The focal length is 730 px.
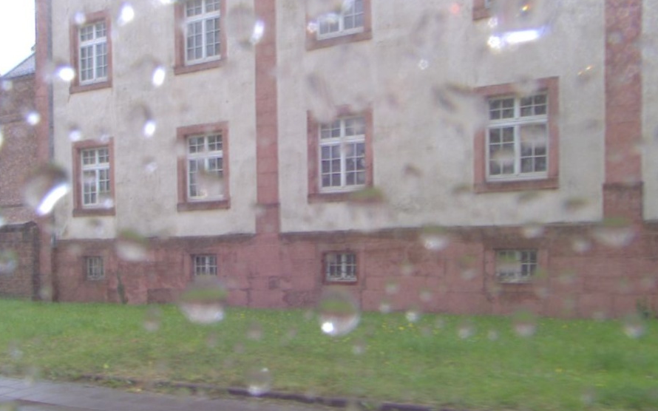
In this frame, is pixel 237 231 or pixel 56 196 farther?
pixel 56 196

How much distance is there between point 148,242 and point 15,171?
2129 inches

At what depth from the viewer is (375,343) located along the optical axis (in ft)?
30.2

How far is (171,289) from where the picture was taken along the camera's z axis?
18.2m

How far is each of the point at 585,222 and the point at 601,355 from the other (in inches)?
264

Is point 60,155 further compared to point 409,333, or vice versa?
point 60,155

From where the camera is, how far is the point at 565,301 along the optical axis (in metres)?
14.0

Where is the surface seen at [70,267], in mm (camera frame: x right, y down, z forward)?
(-7317, 1657, 19902)

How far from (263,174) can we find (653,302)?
27.9 feet

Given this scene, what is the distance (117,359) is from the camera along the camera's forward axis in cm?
823

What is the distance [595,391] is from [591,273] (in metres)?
8.07

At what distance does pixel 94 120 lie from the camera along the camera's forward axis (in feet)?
64.7

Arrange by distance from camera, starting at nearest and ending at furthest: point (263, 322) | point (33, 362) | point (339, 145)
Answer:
1. point (33, 362)
2. point (263, 322)
3. point (339, 145)

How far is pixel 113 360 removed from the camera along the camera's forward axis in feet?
27.1

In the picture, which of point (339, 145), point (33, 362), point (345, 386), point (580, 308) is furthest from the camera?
point (339, 145)

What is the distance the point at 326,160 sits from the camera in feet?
54.6

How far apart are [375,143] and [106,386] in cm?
970

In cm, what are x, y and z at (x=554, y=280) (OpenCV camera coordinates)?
(421, 138, 1409)

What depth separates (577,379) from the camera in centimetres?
681

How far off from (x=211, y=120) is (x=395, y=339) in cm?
996

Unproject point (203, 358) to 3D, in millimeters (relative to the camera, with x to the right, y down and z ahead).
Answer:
(-1480, 1728, 8343)

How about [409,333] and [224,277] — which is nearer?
[409,333]

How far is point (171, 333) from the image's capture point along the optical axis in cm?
1037
